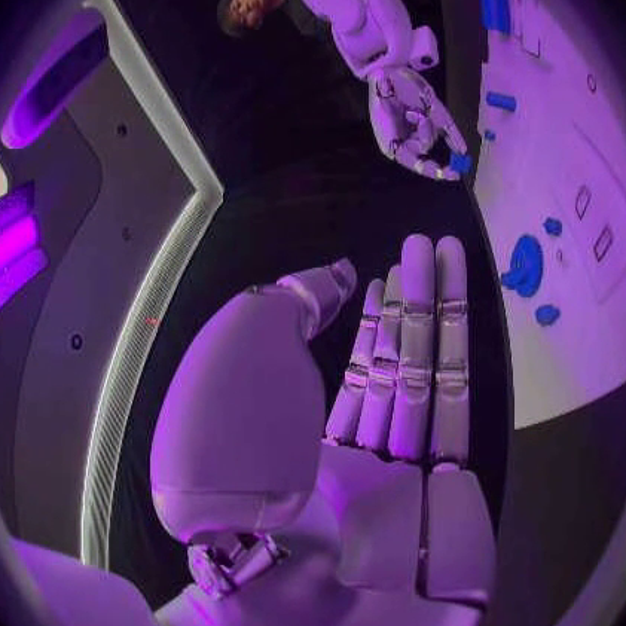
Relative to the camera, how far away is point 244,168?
1696 millimetres

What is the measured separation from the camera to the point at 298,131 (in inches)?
50.80

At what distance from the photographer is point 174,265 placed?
1.33 meters

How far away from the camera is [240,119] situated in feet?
4.57

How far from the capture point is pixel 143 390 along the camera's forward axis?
905 mm

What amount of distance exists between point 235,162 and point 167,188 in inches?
26.59

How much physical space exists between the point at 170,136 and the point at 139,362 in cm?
171.7

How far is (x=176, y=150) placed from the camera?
58.53 inches

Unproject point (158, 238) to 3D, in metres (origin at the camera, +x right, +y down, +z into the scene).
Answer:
(-1.211, -0.485, 1.276)

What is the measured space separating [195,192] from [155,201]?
1.639 feet

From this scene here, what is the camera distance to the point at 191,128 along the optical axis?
1.62 m

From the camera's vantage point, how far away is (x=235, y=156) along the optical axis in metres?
1.66

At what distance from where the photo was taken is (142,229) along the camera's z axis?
1145 millimetres

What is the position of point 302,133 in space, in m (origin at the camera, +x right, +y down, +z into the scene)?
(-0.078, -1.075, 1.284)

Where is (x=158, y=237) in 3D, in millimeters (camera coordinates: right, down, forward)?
(-1215, -496, 1279)
